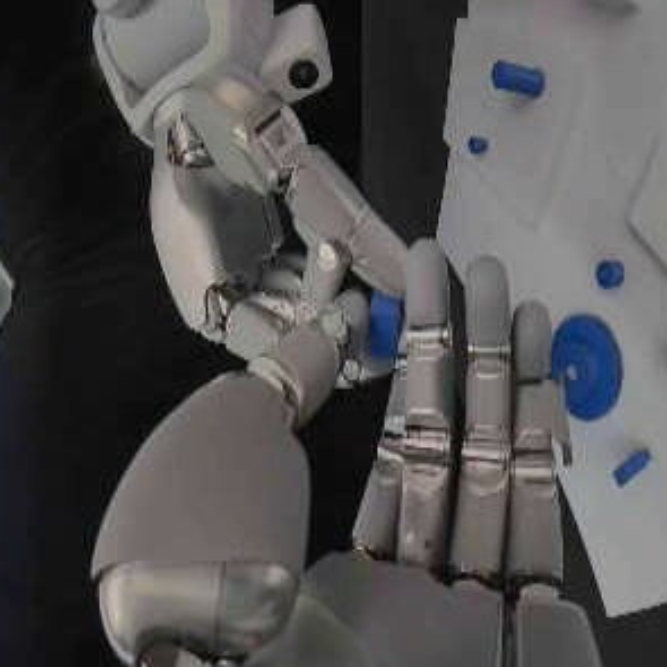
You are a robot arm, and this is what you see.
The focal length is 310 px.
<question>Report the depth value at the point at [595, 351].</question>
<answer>0.151 metres.</answer>
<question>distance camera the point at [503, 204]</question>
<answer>0.244 metres.</answer>
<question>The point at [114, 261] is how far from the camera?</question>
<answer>1.065 metres.</answer>
